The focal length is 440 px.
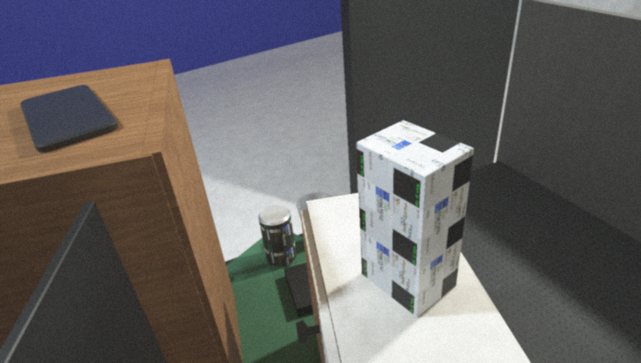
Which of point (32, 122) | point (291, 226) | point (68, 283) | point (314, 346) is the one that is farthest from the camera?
point (291, 226)

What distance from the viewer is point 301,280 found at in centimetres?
86.3

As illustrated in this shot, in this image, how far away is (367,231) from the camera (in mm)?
461

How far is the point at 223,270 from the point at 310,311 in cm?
18.7

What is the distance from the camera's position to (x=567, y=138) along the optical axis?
1.00 m

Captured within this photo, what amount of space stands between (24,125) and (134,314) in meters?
0.24

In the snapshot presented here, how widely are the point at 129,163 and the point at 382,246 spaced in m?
0.25

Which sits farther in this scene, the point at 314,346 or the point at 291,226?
the point at 291,226

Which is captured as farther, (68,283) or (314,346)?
(314,346)

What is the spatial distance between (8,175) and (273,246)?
0.57 m

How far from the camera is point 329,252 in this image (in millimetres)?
546

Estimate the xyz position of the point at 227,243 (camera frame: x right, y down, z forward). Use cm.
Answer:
(-41.3, 27.6, 193.6)

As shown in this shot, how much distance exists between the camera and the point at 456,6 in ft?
5.44

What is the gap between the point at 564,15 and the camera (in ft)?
3.00

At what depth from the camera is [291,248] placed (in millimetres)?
919

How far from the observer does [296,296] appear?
83.2cm

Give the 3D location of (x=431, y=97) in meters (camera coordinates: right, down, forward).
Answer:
(0.463, -0.350, 1.819)

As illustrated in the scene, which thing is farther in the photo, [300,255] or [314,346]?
[300,255]

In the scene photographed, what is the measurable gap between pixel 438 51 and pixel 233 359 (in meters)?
1.46

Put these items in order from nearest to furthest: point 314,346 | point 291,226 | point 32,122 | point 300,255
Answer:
point 32,122
point 314,346
point 291,226
point 300,255

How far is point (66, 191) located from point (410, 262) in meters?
0.32

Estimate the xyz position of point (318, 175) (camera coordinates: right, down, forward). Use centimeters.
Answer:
(-1.0, -3.0, 234.3)

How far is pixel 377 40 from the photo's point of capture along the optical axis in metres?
1.58
